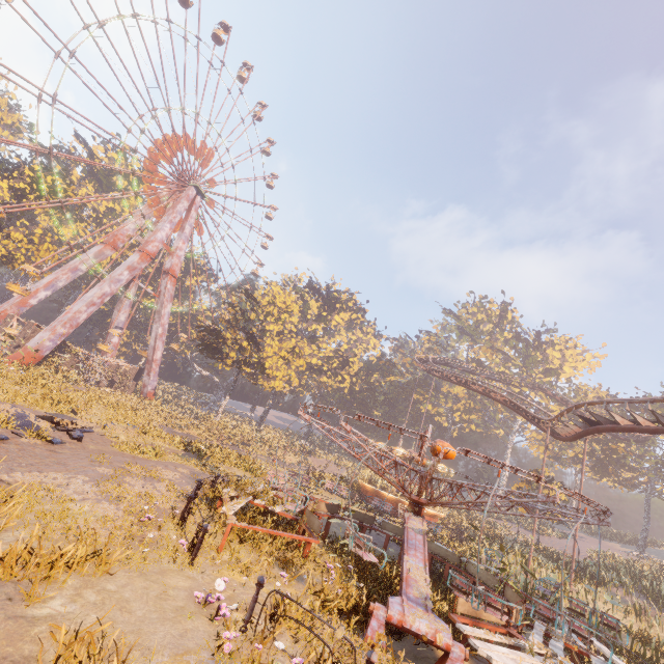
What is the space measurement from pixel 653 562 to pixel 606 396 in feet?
89.4

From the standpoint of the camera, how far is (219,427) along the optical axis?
124 feet

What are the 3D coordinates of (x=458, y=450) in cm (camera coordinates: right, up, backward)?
(276, -260, -727)

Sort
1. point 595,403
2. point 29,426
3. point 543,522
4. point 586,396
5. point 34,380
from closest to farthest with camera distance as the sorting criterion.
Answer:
point 29,426
point 595,403
point 34,380
point 543,522
point 586,396

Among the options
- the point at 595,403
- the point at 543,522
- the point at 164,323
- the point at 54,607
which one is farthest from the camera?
the point at 543,522

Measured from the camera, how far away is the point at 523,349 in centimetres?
5738

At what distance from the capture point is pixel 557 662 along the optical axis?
6.68m

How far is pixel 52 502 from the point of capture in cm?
709

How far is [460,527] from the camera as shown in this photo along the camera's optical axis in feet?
102

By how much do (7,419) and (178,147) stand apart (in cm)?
3878

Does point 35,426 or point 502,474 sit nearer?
point 35,426

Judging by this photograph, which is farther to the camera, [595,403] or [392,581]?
[595,403]

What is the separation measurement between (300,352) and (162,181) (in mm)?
26346

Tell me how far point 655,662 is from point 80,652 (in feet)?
63.5

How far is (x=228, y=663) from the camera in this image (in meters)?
4.49

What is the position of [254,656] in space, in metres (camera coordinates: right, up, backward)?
(-1.07, -4.51, -4.62)

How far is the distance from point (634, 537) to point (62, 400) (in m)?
70.6

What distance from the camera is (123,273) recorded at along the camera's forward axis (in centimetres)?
3491

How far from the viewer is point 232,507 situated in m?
8.82

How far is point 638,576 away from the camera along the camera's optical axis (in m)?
27.4

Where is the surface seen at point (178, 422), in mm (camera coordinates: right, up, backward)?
(-15917, -9442, -34531)

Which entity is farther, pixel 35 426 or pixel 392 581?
pixel 35 426

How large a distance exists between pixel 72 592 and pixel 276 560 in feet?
15.2
